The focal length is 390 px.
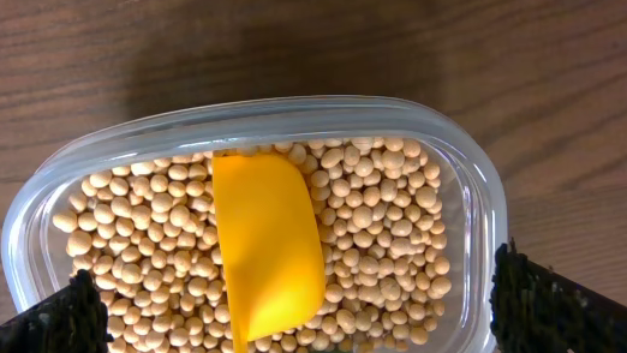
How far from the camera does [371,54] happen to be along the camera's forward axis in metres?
0.178

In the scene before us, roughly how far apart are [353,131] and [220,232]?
5.5 centimetres

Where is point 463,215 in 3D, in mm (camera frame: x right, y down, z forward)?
(52, 14, 142)

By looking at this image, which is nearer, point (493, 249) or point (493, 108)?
point (493, 249)

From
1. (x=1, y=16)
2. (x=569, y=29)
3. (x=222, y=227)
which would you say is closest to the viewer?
(x=222, y=227)

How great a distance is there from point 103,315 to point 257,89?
0.373 ft

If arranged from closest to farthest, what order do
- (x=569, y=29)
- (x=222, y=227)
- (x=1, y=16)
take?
(x=222, y=227), (x=1, y=16), (x=569, y=29)

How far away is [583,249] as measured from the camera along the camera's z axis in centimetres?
22.7

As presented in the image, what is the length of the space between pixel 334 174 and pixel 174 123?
0.189 feet

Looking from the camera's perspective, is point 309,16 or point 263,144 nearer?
point 263,144

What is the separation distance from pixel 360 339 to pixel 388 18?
13.8 cm

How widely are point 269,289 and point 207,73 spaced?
0.100 metres

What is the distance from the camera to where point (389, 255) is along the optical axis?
15.2cm

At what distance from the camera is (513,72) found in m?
0.188

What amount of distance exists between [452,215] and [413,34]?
0.084 m

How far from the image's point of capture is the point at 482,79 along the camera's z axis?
0.615ft

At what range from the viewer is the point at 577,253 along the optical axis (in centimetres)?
22.7

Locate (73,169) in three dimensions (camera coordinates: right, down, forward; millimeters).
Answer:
(-72, -2, 112)

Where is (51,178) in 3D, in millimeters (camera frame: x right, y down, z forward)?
(-79, 1, 111)

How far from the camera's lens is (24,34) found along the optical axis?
0.159 metres

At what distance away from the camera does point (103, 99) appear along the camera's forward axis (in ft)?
0.564

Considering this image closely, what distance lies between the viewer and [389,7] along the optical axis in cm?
17.2

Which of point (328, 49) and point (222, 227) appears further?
point (328, 49)
